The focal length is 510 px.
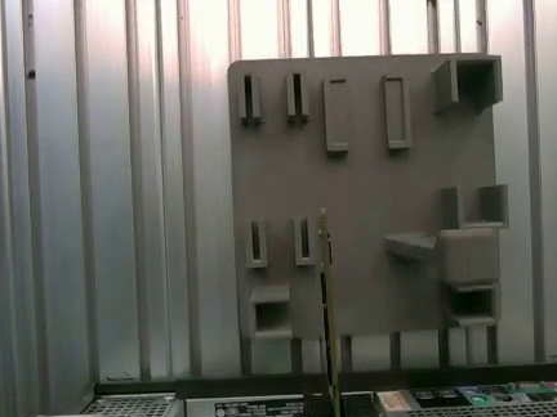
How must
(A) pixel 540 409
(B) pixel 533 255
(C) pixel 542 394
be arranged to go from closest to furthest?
(A) pixel 540 409
(C) pixel 542 394
(B) pixel 533 255

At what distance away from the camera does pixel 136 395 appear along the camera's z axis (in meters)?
0.395

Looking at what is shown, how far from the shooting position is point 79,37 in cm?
41.1

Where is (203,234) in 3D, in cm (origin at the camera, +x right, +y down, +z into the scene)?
(-5.9, 2.1, 40.3)

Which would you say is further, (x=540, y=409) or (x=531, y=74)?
(x=531, y=74)

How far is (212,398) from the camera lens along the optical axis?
1.262 feet

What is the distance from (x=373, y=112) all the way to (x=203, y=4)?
159 mm

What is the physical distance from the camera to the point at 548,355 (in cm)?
40.0

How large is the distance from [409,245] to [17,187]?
11.81 inches

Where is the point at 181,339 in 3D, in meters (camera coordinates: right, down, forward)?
(-0.076, 0.103, 0.402)

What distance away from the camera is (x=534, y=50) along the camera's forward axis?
1.339ft

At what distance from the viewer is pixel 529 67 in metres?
0.409

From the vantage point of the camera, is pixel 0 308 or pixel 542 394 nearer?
pixel 542 394

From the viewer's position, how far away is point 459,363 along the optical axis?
400 millimetres

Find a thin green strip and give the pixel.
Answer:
(328, 319)

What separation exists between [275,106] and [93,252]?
182 mm

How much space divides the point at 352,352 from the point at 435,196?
14.0 centimetres

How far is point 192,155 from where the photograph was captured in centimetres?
40.6
